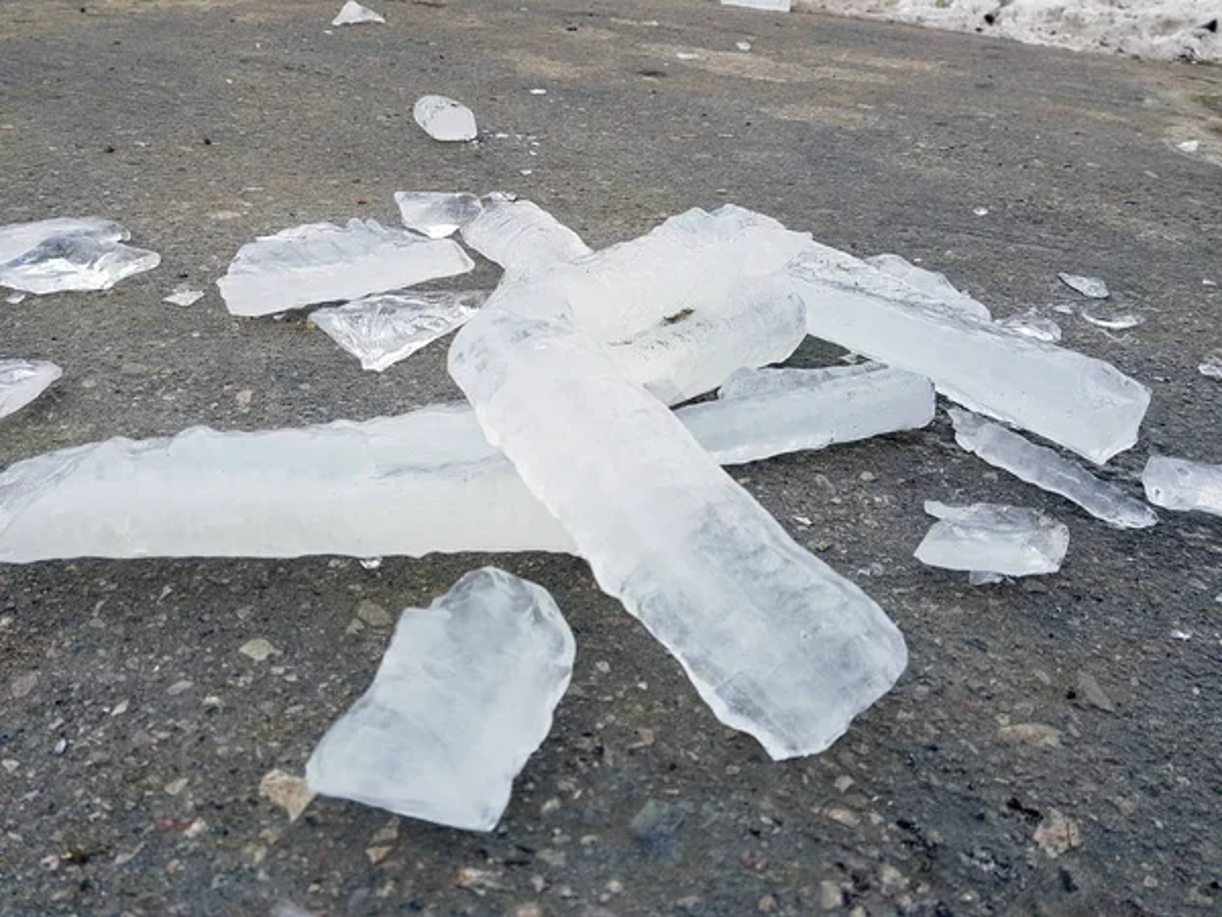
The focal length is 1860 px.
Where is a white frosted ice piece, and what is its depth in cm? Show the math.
Location: (675, 532)
Endpoints: (475, 316), (850, 720)
Size in pixels = √((850 - 475)² + (720 - 316)²) = 551 px
Actual size ≈ 25.0 cm
Distance = focal length · actual size / size in pixels = 1860 · 25.0 / 551 = 84.4 cm
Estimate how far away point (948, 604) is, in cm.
92.3
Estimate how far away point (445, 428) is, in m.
0.973
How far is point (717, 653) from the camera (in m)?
0.810
